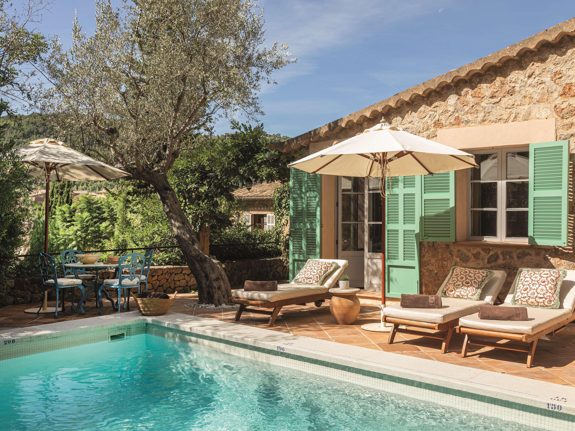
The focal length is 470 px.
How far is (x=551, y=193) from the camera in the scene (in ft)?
23.1

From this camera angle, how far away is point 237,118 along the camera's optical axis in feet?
32.2

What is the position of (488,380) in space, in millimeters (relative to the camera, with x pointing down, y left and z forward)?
(1519, -1852, 4379)

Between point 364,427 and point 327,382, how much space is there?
3.41 feet

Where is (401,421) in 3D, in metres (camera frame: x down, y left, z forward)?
(1.76, -0.97, 4.04)

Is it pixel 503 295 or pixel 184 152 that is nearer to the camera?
pixel 503 295

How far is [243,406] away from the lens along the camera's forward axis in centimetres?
447

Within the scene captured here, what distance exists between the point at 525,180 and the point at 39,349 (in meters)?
7.59

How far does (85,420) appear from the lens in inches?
163

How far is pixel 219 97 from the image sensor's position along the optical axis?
27.1ft

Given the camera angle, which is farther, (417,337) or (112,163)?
(112,163)

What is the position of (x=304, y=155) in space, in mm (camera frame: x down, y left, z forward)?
(-1281, -370, 10118)

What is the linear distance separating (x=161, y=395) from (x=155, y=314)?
292 cm

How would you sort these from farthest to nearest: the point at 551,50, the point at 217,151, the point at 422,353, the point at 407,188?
the point at 217,151
the point at 407,188
the point at 551,50
the point at 422,353

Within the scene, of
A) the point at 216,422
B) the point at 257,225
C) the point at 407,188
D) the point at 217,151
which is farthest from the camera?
the point at 257,225

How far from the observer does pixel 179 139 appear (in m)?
8.56

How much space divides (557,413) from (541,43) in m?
5.71

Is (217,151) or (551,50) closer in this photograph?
(551,50)

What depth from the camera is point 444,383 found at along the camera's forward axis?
4393 millimetres

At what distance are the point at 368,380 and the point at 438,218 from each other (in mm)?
4114

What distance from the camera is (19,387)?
16.4 feet

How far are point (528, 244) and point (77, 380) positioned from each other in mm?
6445

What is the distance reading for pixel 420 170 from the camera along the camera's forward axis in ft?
23.9
